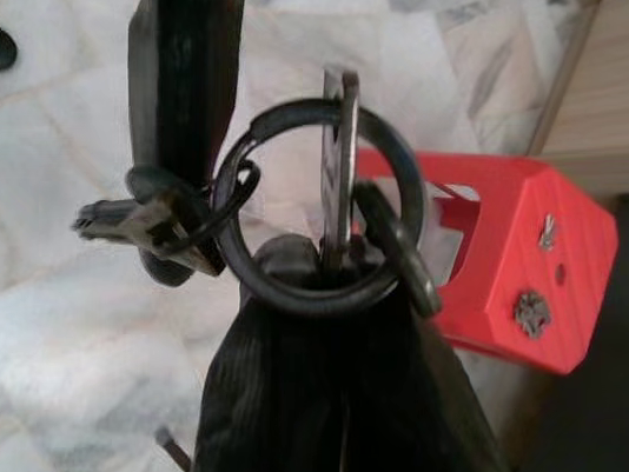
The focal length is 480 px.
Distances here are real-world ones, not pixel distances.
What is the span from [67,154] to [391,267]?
2.617 ft

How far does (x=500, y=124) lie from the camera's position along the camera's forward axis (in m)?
1.26

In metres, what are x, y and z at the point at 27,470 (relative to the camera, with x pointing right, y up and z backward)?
(-0.457, -0.374, -0.751)

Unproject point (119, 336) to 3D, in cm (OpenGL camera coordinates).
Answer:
(-33.3, -17.1, -80.7)

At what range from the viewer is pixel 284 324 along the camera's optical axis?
65mm

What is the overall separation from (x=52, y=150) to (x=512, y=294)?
712 millimetres

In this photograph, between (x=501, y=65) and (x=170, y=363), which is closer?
(x=170, y=363)

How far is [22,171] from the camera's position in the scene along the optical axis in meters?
0.71

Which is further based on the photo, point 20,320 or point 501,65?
point 501,65

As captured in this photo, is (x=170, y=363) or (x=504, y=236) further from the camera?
(x=170, y=363)

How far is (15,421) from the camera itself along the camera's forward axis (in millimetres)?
737

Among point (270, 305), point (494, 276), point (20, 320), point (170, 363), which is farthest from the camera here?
point (170, 363)

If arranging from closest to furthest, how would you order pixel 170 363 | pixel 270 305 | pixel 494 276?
pixel 270 305, pixel 494 276, pixel 170 363

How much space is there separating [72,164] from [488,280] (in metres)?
0.65

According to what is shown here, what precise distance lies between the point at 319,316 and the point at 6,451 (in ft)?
2.90

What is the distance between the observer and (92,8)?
0.74m

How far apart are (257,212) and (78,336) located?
378mm

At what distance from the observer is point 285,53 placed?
926 mm

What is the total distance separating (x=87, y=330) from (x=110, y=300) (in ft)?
0.19

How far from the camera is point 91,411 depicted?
0.79m

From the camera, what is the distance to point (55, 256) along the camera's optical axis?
0.75 metres

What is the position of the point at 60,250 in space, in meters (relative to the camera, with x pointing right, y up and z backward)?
(-0.405, -0.022, -0.749)

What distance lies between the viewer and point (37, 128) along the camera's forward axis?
0.72 meters
